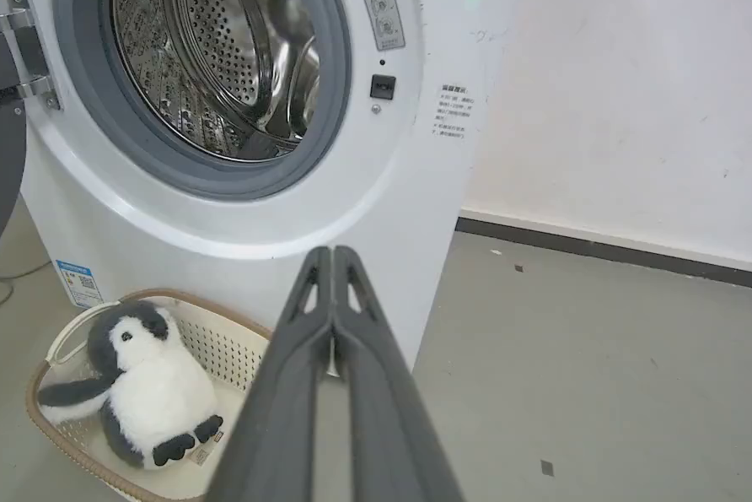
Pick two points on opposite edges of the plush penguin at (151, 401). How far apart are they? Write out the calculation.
Real span ~ 19.3 cm
Opposite edges: (87, 348), (202, 442)
Span in pixels = sqrt((202 - 87)**2 + (442 - 348)**2) = 149 px
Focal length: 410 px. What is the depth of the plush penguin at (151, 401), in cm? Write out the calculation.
Distance = focal length * real span / span in pixels = 410 * 19.3 / 149 = 53.1 cm
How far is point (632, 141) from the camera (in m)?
0.806
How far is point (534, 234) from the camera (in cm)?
97.6
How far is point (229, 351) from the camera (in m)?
0.618
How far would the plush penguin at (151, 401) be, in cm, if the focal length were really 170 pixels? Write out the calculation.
Distance = focal length * real span / span in pixels = 170 * 19.3 / 149 = 22.0 cm
